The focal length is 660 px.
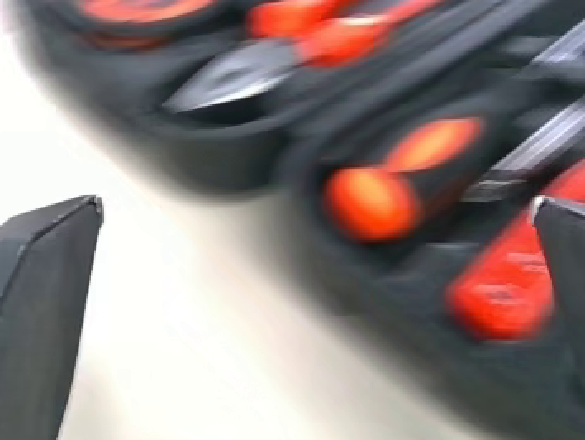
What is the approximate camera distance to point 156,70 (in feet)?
0.696

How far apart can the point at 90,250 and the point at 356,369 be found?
83 mm

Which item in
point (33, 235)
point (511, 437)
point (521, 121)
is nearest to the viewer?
point (33, 235)

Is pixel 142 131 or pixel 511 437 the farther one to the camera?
pixel 142 131

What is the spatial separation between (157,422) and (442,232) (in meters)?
0.089

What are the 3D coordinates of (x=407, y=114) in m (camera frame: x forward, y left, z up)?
(0.202, -0.035, 0.033)

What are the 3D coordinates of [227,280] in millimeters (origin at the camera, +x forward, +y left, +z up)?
(180, 18, -16)

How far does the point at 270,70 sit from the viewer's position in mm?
215

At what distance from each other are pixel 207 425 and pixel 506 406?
0.212 feet

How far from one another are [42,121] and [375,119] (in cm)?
12.1

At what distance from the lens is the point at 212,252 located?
18.8 centimetres

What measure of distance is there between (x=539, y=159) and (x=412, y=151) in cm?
4.2

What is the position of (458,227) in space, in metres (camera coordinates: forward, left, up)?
(0.182, -0.045, -0.002)

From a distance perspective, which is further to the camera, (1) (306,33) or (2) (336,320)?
(1) (306,33)

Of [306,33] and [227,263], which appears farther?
[306,33]

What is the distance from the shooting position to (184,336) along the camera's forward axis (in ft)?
0.542

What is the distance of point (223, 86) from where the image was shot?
0.208 metres

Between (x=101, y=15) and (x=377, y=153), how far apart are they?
0.117 m

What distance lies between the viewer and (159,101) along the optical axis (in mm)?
201

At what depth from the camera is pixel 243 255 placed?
0.187 m

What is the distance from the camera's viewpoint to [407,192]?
0.585ft

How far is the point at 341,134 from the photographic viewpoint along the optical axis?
190mm

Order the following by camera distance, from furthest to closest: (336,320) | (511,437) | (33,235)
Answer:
(336,320) > (511,437) > (33,235)
